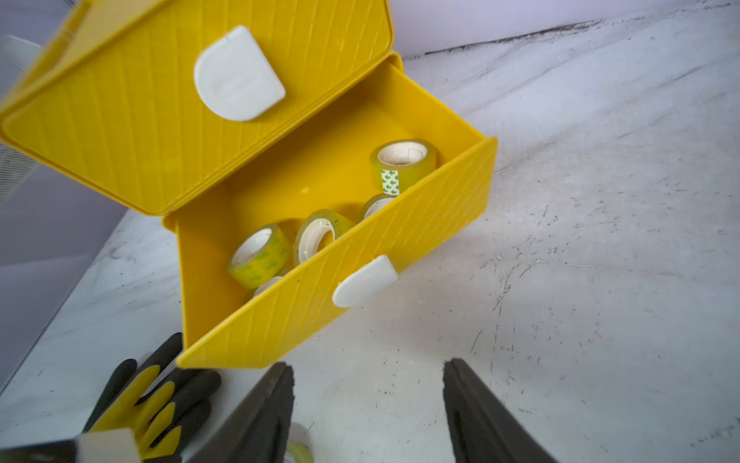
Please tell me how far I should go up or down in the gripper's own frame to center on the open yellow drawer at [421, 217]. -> Go 30 mm up.
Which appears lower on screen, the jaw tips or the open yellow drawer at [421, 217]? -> In the picture, the jaw tips appear lower than the open yellow drawer at [421, 217].
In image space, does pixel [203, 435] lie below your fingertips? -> Yes.
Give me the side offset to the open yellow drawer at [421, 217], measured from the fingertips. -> 28 mm right, roughly.
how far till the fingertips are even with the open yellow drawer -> Looks like 63 mm.
